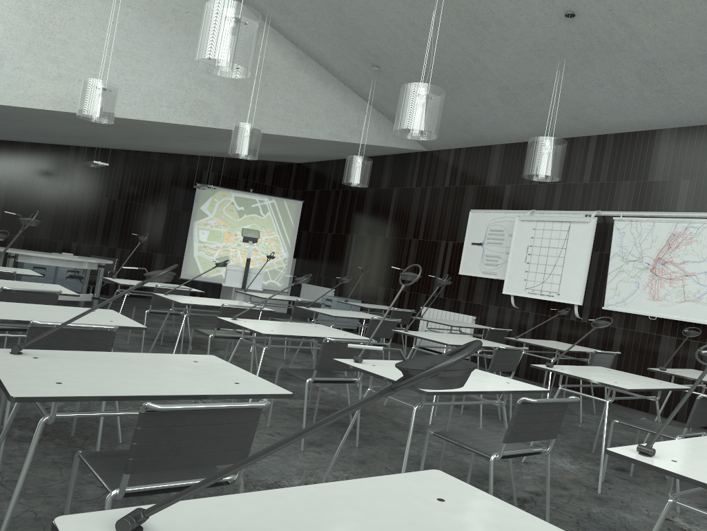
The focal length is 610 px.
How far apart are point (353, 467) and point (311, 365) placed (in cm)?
330

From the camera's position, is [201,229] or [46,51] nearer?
[46,51]

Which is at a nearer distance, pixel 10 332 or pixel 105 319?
pixel 105 319

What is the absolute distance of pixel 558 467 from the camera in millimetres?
4137

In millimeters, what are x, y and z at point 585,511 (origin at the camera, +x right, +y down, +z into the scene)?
(1267, 1347, 3350)

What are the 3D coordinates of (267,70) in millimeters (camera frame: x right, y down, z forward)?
(-1175, -2665, 8367)

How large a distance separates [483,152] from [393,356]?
3377mm

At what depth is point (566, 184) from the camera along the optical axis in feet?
26.4

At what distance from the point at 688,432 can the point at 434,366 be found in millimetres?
3745

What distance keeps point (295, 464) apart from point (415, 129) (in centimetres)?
272

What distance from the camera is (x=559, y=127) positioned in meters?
7.99

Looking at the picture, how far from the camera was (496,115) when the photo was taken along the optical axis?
831 centimetres

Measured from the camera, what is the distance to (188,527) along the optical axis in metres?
1.04

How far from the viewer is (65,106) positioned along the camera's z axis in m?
6.87

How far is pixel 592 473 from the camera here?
412 cm

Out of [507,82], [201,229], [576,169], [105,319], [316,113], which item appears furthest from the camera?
[201,229]

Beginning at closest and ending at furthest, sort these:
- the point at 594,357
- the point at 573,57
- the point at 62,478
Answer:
the point at 62,478 → the point at 594,357 → the point at 573,57

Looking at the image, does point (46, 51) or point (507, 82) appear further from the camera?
point (507, 82)

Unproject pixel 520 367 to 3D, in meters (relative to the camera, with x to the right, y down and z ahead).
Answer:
(2.24, 1.37, 8.21)

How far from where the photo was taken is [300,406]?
479cm

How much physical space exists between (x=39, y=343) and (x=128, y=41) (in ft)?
18.1

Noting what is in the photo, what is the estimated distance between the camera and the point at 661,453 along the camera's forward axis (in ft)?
6.81

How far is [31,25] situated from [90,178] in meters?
4.52
